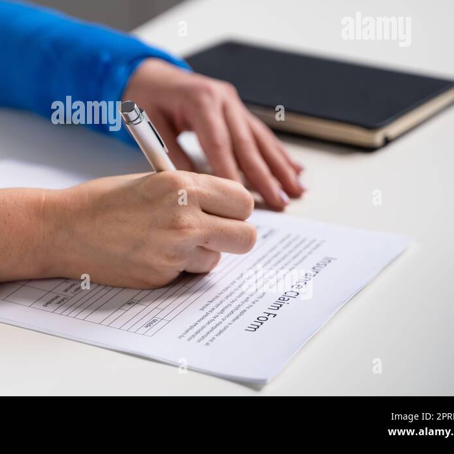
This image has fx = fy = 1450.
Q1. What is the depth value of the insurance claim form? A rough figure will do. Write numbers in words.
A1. eighty-five centimetres

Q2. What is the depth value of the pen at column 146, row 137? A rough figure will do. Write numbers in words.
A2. eighty-seven centimetres

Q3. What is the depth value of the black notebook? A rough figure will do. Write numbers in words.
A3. one hundred thirteen centimetres

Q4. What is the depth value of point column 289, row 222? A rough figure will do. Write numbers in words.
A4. ninety-five centimetres

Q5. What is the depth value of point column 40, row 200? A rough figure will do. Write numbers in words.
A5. eighty-nine centimetres

